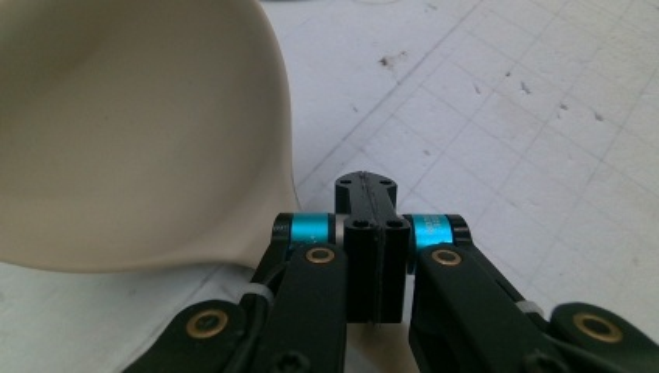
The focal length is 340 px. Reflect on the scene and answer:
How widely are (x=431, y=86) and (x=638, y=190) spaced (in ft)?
0.277

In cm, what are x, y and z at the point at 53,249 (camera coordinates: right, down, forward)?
(-7.5, 1.7, 9.0)

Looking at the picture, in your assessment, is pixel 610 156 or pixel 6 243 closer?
pixel 6 243

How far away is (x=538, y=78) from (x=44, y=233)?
18.3cm

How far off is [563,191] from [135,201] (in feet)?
0.470

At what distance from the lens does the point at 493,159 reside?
12.5 centimetres

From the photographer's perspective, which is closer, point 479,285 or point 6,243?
point 479,285

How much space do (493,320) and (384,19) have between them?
0.137 meters

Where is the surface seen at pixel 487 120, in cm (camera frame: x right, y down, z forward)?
(6.2, -2.6, 13.2)

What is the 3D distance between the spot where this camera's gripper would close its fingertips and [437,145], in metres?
0.040

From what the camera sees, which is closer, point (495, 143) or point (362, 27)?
point (495, 143)

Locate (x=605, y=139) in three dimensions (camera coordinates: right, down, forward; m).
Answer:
(0.108, -0.019, 0.131)

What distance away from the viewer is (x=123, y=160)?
0.334 feet

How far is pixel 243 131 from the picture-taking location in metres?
0.108

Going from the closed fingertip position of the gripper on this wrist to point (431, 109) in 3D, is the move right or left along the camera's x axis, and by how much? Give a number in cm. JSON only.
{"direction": "right", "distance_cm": 3.0}

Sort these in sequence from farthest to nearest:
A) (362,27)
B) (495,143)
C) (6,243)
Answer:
(362,27), (495,143), (6,243)

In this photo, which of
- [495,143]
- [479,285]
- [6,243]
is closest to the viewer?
[479,285]

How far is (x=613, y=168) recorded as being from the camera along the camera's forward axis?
0.414ft

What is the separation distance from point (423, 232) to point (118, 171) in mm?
89

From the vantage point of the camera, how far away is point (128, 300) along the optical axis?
100 millimetres

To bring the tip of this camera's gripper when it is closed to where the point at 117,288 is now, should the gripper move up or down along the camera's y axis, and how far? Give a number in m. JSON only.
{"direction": "down", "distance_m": 0.023}

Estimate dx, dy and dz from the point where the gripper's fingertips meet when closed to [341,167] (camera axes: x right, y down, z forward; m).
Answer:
(-0.005, -0.014, 0.007)

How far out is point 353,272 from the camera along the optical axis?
75 millimetres

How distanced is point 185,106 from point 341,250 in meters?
0.075

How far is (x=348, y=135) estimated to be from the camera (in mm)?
126

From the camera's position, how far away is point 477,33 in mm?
150

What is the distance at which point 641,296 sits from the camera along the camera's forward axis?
108mm
